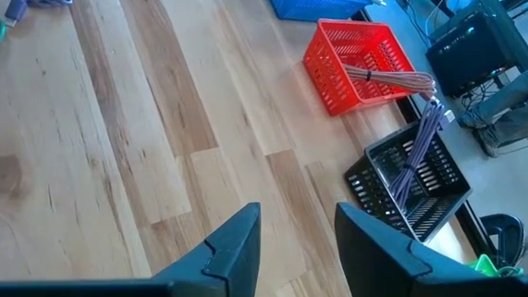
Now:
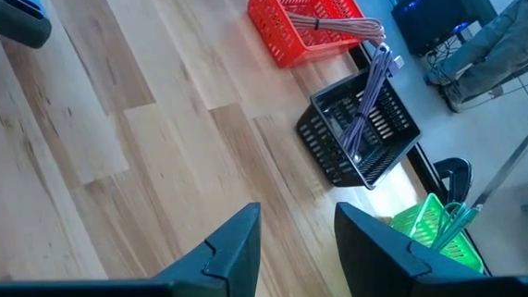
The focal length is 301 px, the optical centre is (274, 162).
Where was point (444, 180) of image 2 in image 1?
[492, 237]
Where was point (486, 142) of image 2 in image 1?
[525, 190]
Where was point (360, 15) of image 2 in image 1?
[410, 68]
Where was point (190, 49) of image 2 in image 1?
[250, 96]
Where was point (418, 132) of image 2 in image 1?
[468, 188]
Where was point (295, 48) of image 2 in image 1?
[349, 99]
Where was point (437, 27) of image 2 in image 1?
[473, 70]
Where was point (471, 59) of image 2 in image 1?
[508, 104]
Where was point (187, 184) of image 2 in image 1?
hidden
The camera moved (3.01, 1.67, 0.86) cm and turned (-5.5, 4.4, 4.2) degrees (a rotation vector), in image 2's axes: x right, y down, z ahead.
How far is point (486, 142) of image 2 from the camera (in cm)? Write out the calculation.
In image 1: (525, 190)
Lens distortion: small
With the camera's turn undone = (525, 190) rotated by (5.5, -4.4, -4.2) degrees = (488, 144)
Shift in x = 488 - 486 = 2 px, too small to triangulate
Depth ≈ 283.3 cm
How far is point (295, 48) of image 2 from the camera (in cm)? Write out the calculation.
In image 1: (349, 99)
Lens distortion: small
With the camera's turn undone = (349, 99) rotated by (5.5, -4.4, -4.2) degrees = (321, 65)
Shift in x = 321 - 295 = 26 px
Pixels from centre = 321 - 274 = 47 px
Depth = (focal length × move right - pixels from centre × move ahead) / shift = (301 × 3.01 - 47 × 0.86) / 26 = (906.01 - 40.42) / 26 = 865.59 / 26 = 33.3 cm
